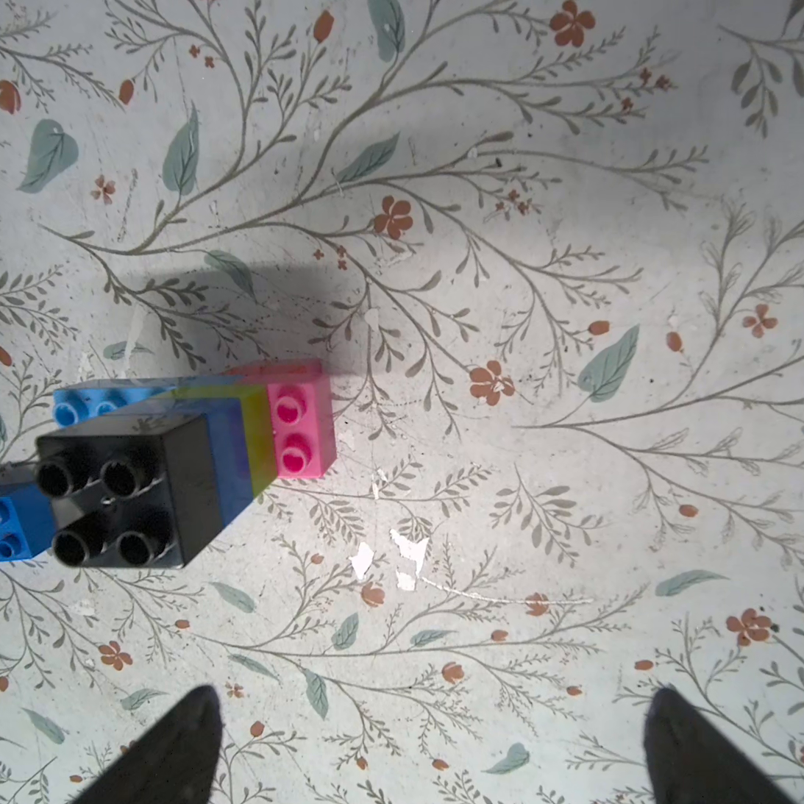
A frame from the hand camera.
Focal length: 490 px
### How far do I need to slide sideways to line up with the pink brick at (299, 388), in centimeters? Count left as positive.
+4.8

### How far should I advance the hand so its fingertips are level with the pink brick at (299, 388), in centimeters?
9.2

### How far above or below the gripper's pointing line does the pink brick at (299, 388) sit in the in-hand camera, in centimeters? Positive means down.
-2.6

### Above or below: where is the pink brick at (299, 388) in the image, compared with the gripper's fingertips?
above

